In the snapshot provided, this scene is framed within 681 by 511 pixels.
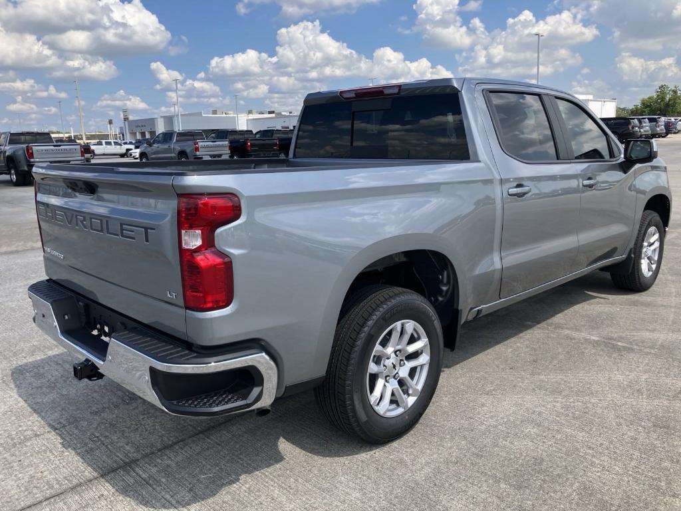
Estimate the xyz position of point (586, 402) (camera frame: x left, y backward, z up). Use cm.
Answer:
(-149, -357, -89)

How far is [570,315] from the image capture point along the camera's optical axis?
5.23 metres

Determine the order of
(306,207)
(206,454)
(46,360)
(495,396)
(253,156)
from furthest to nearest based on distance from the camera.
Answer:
(253,156), (46,360), (495,396), (206,454), (306,207)

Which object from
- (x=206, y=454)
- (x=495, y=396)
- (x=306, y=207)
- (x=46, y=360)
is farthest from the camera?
(x=46, y=360)

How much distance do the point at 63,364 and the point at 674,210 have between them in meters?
10.6

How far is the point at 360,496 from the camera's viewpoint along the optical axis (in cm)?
272

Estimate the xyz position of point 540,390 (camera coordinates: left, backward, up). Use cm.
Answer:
(-127, -376, -86)

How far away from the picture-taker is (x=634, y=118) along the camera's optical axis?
127 ft

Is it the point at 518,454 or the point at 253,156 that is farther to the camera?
the point at 253,156

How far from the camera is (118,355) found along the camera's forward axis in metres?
2.59

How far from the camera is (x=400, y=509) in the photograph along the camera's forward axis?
262 cm

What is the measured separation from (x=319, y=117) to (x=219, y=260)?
2498mm

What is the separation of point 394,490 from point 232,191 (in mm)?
1568

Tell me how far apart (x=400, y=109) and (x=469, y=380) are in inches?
74.2

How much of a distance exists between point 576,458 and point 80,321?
9.02 feet

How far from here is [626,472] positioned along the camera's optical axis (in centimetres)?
286

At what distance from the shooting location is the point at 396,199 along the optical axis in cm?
305

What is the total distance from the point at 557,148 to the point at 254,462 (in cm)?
305

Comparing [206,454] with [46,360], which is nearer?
[206,454]

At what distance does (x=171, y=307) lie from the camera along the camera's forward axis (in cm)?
253

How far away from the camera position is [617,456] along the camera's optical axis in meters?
3.00

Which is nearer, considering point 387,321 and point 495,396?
point 387,321

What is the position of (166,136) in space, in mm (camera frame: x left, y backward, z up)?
(8500, -28812, 5835)
